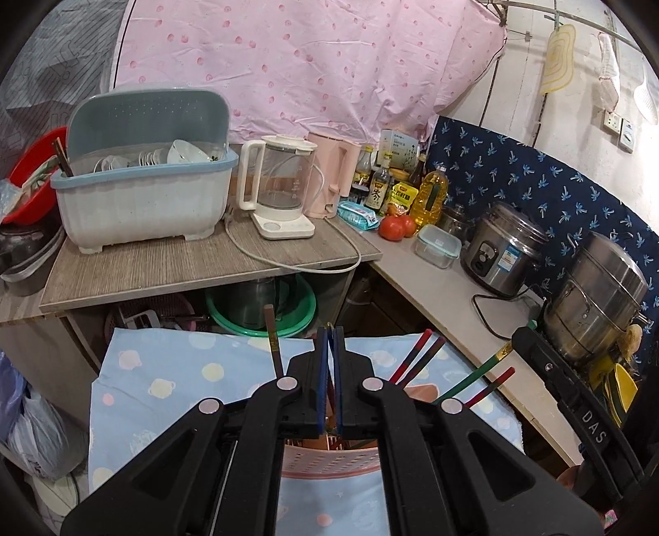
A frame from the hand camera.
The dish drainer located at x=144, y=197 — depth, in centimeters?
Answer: The dish drainer located at x=144, y=197 sits about 35.3 centimeters away.
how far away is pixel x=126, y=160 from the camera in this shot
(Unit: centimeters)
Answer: Approximately 43.4 centimeters.
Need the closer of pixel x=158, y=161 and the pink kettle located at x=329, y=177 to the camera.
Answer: That's pixel x=158, y=161.
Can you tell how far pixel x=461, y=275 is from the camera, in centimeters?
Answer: 75.1 centimeters.
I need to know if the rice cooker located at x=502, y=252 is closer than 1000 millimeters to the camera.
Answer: Yes.
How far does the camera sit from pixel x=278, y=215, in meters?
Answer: Depth: 0.593 meters.
